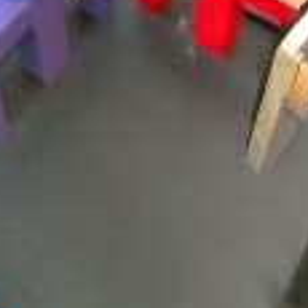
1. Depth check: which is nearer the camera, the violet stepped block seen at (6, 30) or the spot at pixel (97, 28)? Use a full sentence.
Of the violet stepped block seen at (6, 30) and the spot at pixel (97, 28), the one in front from the camera's view is the violet stepped block seen at (6, 30).
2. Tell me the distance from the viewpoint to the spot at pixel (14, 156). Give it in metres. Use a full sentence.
Along the camera's viewing axis, the spot at pixel (14, 156) is 0.316 m out.
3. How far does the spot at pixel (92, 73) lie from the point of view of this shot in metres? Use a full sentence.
The spot at pixel (92, 73) sits 0.355 m from the camera.
